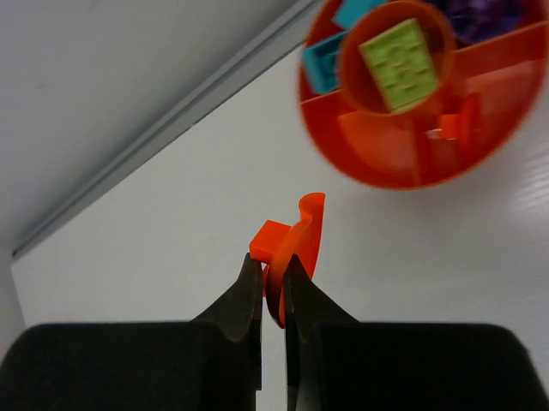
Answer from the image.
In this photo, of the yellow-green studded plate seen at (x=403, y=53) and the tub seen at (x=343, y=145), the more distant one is the tub.
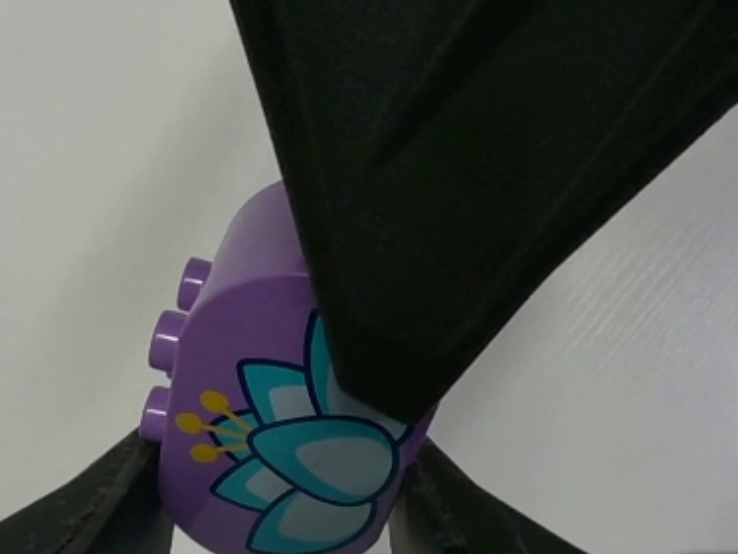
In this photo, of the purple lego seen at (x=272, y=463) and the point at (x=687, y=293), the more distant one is the point at (x=687, y=293).
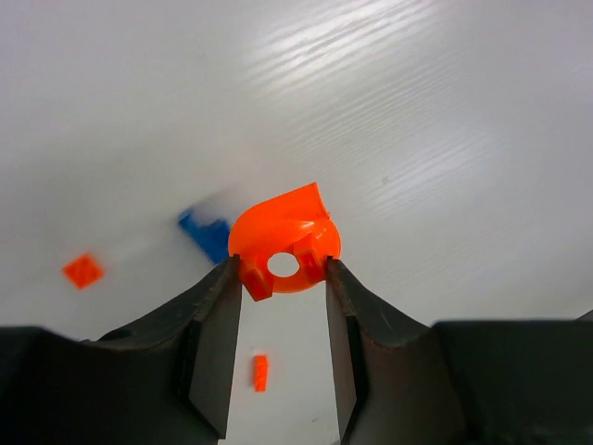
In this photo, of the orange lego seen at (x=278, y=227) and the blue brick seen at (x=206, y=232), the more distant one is the blue brick.
